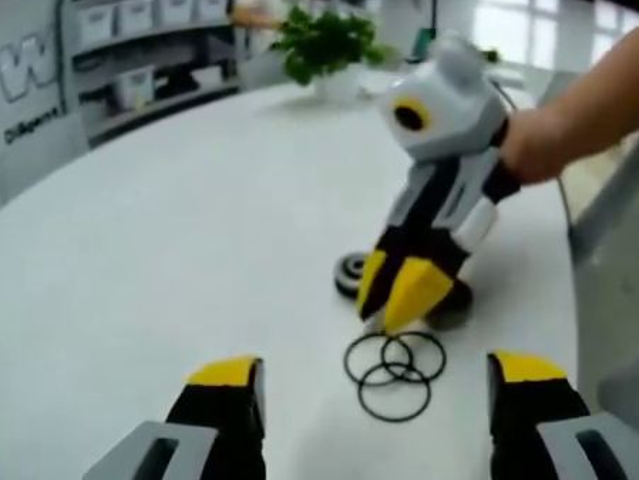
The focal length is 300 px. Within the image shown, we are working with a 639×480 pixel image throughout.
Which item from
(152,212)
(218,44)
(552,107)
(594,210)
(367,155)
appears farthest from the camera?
(218,44)

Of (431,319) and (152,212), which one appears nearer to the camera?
(431,319)

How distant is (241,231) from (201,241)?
46 millimetres

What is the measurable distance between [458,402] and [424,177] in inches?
6.36

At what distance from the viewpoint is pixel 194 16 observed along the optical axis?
1.663 m

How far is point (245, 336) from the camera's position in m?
0.210

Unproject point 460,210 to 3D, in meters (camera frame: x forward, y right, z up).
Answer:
(0.164, 0.082, 0.017)

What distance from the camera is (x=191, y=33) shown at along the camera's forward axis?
2020 millimetres

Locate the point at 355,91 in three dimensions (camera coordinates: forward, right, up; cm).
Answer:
(82.4, 9.5, 44.0)

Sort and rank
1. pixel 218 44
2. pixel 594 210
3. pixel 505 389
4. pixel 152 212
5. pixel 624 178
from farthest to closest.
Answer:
pixel 218 44, pixel 152 212, pixel 594 210, pixel 624 178, pixel 505 389

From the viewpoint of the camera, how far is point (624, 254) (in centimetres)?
18.3

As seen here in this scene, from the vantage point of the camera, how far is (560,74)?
0.728 metres

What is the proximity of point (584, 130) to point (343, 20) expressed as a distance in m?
0.752

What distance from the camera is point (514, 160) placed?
0.175 m

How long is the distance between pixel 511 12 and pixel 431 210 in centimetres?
493.3

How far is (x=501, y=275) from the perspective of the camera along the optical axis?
0.762 feet

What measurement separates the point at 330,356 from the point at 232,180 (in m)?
0.324

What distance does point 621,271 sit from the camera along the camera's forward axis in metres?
0.183

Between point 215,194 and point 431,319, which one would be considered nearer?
point 431,319

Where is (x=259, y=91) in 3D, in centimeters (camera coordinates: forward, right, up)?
(119.3, -28.1, 63.2)

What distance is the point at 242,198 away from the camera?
384 mm

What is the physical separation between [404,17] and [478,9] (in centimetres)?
116.8

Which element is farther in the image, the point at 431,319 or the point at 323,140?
the point at 323,140
